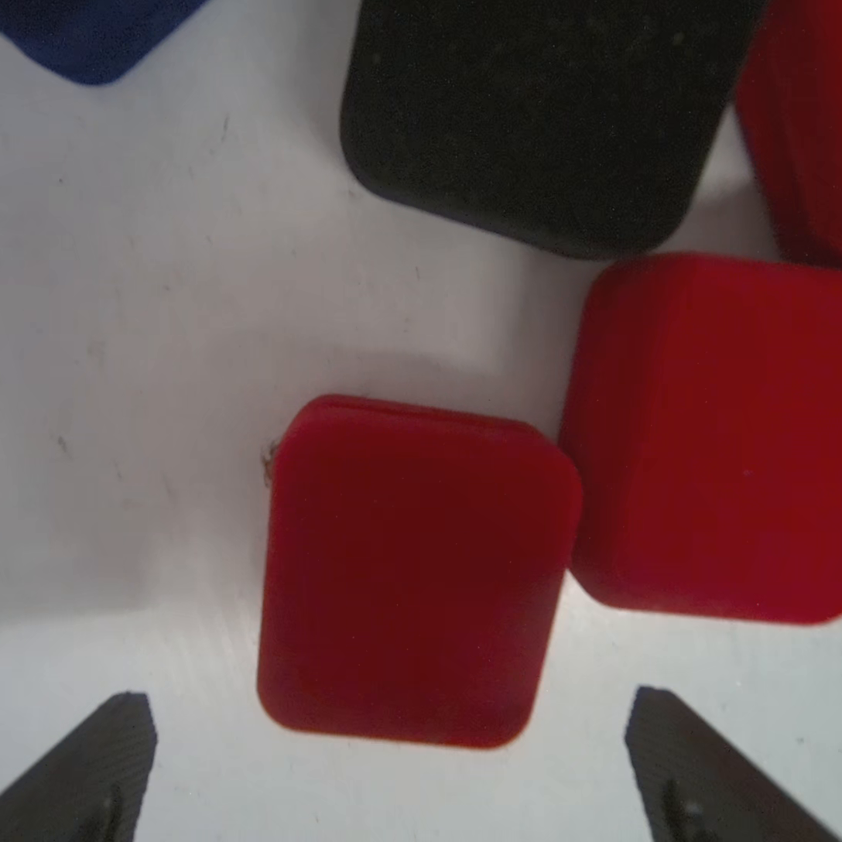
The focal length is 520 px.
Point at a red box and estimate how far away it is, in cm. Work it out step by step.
Position in the image: (751, 388)
Opposite edges: (724, 616), (773, 264)
Size in pixels = √((773 − 724)² + (616 − 264)²) = 355 px
True size ≈ 6.0 cm
Depth = focal length × true size / size in pixels = 520 × 6.0 / 355 = 8.8 cm
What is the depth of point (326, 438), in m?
0.087
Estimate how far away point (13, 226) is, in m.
0.099
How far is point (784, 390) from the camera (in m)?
0.089
